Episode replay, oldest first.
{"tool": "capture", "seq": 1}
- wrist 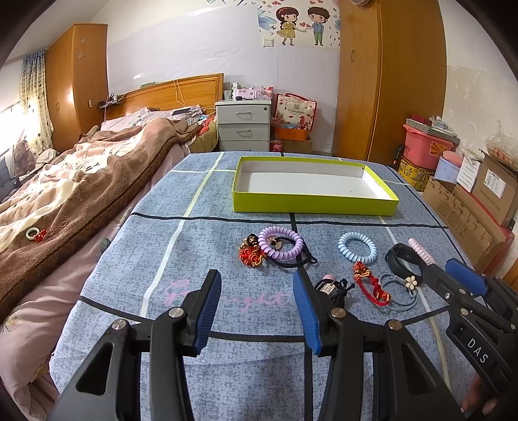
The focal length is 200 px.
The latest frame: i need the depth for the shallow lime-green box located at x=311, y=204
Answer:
It's 0.279 m away.
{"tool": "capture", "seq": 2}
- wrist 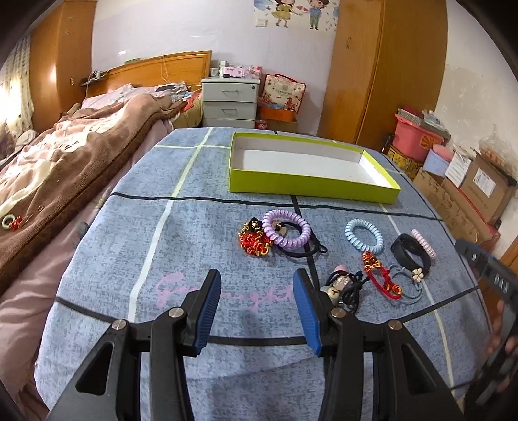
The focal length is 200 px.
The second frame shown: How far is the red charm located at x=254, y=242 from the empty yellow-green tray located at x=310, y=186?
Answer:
Just about 0.120 m.
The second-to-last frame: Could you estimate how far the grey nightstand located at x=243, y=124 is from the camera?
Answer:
It's 1.309 m away.
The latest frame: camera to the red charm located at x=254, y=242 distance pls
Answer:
About 0.186 m from the camera.
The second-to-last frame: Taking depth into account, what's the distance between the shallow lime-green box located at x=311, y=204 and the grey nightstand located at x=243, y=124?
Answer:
Roughly 1.242 m.
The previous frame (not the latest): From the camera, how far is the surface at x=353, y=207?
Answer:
Somewhere near 0.279 m.
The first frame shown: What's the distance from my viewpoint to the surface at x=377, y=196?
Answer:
0.336 m or so.
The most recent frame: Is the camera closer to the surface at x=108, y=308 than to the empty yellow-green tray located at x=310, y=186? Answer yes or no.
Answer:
yes
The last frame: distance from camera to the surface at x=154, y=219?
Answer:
I'd estimate 0.204 m.
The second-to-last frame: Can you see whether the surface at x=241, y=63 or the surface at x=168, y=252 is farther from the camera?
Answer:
The surface at x=241, y=63, it's more distant.
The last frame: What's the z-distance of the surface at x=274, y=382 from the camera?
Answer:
I'd estimate 0.104 m.
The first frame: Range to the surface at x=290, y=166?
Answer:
That's 0.396 m.
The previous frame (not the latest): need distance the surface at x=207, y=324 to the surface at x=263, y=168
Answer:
0.358 m or so.
